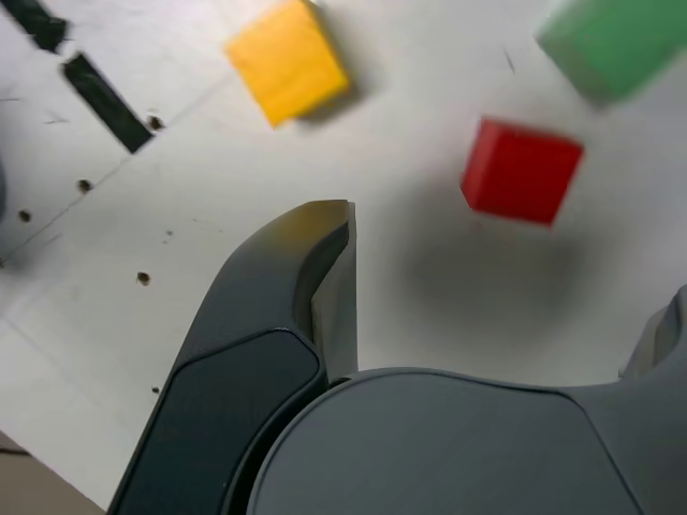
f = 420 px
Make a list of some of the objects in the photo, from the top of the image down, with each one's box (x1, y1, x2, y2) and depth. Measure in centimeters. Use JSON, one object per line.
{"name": "yellow cube", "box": [225, 0, 349, 127], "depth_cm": 18.0}
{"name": "green cube", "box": [538, 0, 687, 104], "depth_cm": 16.1}
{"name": "red cube", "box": [462, 118, 584, 225], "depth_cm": 19.2}

